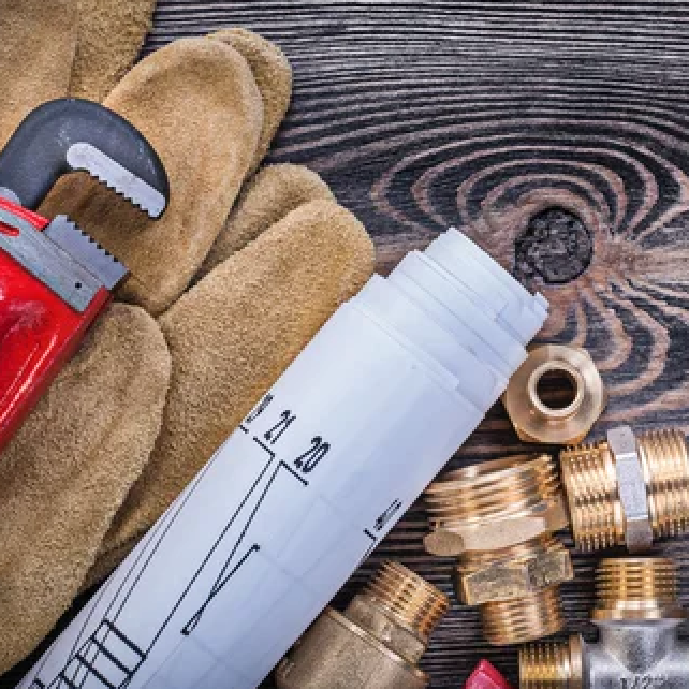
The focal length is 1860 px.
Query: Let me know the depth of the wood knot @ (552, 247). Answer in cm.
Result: 48
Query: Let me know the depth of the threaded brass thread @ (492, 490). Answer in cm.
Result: 45
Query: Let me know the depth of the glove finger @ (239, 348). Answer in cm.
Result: 46
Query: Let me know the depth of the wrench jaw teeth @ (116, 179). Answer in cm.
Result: 44
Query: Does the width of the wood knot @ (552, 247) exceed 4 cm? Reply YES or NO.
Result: NO
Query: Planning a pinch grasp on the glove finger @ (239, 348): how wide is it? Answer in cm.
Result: 3
